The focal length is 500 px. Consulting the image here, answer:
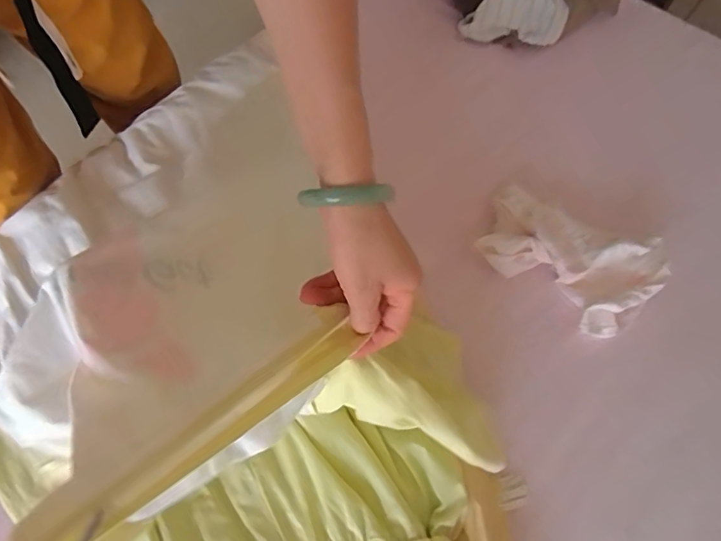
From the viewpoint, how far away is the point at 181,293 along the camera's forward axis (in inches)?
18.87

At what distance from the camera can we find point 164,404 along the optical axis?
33.3 centimetres

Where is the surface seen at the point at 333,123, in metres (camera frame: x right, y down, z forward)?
(-0.018, -0.095, 0.323)

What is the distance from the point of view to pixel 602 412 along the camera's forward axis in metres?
0.691

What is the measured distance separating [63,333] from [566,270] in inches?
21.52

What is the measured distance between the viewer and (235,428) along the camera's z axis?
337 mm

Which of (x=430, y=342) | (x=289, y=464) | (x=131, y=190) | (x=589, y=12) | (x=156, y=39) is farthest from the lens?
(x=589, y=12)

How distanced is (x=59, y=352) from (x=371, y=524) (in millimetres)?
327

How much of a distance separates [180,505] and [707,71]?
41.48 inches

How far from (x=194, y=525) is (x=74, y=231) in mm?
346

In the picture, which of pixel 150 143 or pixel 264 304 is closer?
pixel 264 304

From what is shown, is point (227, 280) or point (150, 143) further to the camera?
point (150, 143)

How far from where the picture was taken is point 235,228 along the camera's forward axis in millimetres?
509

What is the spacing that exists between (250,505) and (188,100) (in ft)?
1.695

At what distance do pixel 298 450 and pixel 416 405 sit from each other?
0.141 metres

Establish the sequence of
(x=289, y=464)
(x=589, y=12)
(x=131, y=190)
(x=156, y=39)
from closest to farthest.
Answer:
(x=289, y=464) → (x=131, y=190) → (x=156, y=39) → (x=589, y=12)

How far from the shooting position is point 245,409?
343 millimetres

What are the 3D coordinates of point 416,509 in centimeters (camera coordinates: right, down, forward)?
(5.2, 22.6, 47.6)

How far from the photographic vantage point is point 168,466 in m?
0.309

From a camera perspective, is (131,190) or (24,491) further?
(131,190)

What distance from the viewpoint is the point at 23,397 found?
42.7cm

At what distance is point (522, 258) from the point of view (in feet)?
2.025

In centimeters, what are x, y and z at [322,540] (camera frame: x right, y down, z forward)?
(-3.6, 24.7, 45.5)
